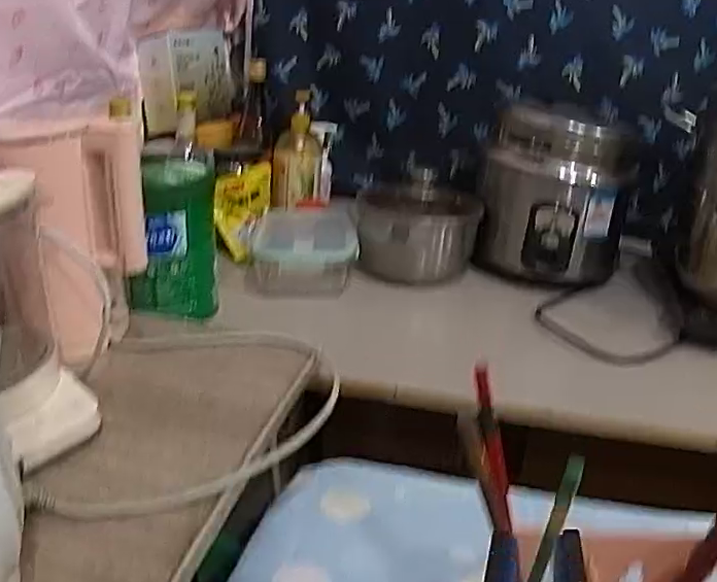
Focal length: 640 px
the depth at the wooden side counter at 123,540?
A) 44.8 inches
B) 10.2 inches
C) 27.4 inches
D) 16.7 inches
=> D
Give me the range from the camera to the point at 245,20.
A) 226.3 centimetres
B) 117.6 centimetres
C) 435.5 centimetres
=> B
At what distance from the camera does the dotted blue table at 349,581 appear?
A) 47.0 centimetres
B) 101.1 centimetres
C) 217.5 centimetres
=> A
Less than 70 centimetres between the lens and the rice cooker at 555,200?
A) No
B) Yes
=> A
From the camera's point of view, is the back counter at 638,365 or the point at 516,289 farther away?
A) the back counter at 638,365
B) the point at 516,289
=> B
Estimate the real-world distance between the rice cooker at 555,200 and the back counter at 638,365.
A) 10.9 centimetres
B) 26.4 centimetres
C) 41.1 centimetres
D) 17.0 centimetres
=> B
